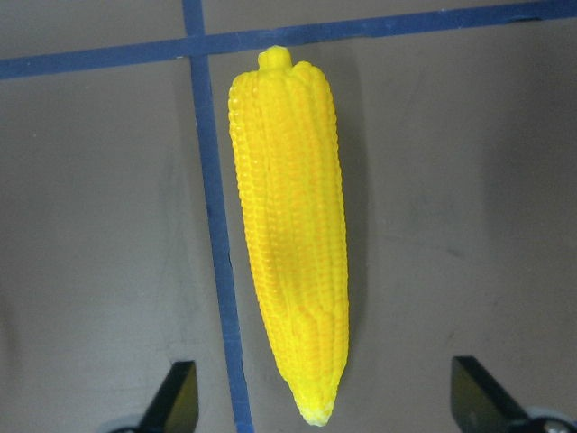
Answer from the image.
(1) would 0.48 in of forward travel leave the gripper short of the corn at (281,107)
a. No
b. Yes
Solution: b
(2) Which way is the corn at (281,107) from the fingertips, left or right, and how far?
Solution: left by 0.016 m
